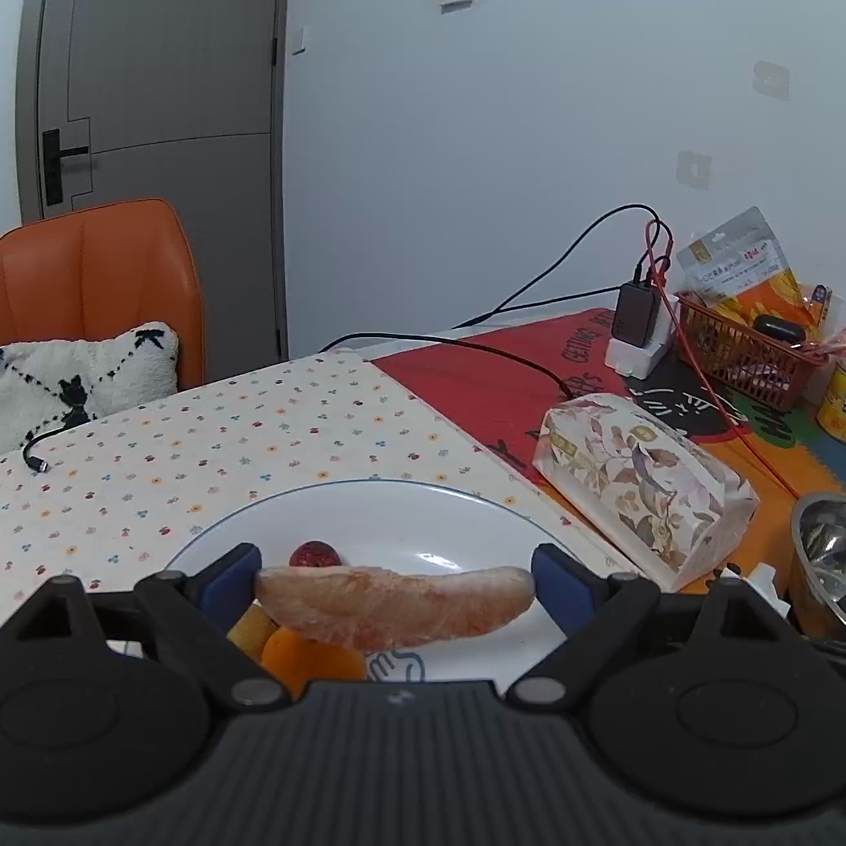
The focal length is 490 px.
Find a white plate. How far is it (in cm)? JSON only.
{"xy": [405, 521], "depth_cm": 25.3}
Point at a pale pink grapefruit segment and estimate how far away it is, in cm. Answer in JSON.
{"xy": [398, 606], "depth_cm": 13.5}
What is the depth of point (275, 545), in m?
0.235
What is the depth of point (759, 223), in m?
0.443
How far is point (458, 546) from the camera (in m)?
0.244
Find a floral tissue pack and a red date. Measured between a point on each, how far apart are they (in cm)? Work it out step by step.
Floral tissue pack: pixel (645, 485), depth ≈ 24.8 cm
Red date: pixel (315, 555), depth ≈ 23.0 cm
Gap in the image plane ≈ 18.3 cm
Depth gap = 24.8 − 23.0 = 1.8 cm
Total distance = √(gap in the image plane² + depth gap²) = √(18.3² + 1.8²) = 18.4 cm
